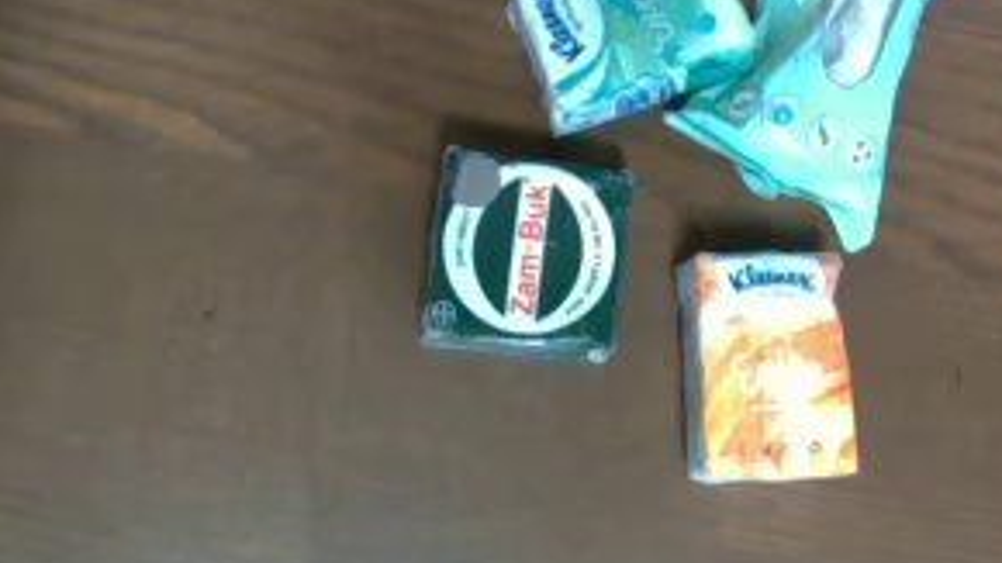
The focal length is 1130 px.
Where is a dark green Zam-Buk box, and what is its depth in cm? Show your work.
Position in the image: (537, 212)
Endpoints: (515, 353), (538, 160)
Apparent size = √((538 - 515)² + (353 - 160)²) = 194 px
Real size ≈ 6.2 cm
Depth = focal length · real size / apparent size = 1130 · 6.2 / 194 = 36.1 cm
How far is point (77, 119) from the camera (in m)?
0.374
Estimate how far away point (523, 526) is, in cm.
37.9
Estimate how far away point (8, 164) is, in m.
0.371
